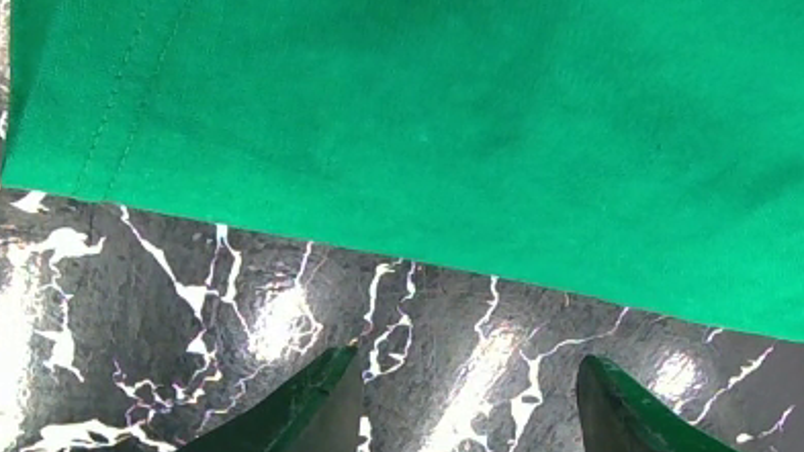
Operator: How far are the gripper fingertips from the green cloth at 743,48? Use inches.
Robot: 3.6
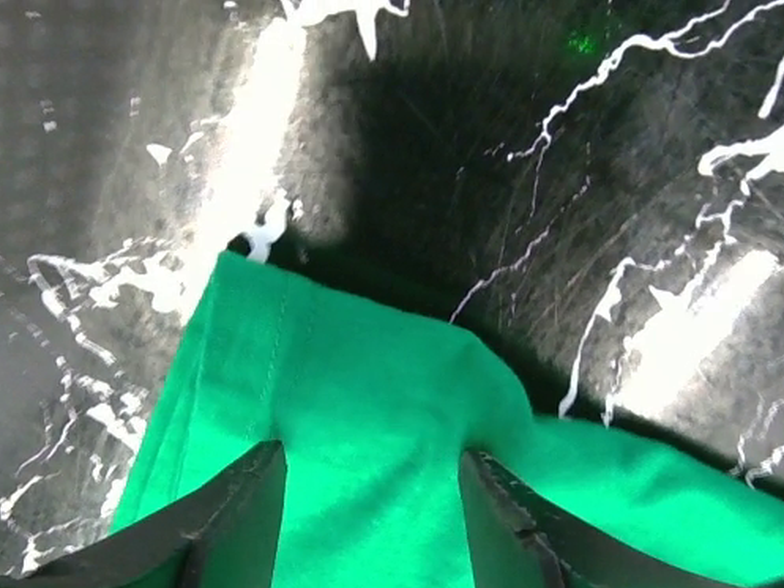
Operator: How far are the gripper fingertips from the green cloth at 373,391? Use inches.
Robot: 0.7
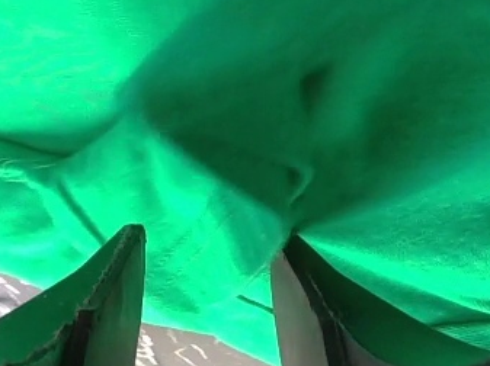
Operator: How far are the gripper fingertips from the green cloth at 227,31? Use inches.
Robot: 2.2
